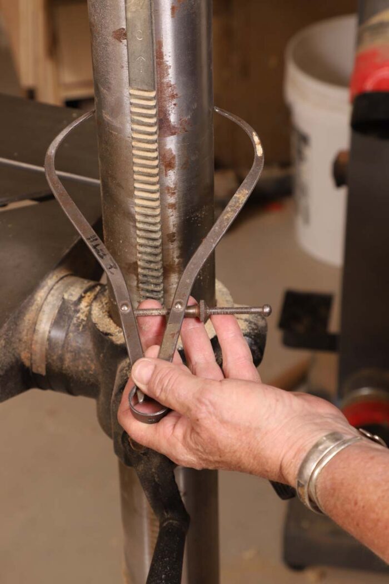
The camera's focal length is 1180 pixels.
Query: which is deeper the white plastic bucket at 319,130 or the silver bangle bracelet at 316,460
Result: white plastic bucket
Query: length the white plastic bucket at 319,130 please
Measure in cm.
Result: 46.5
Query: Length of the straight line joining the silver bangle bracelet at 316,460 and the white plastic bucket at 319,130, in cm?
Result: 145.0
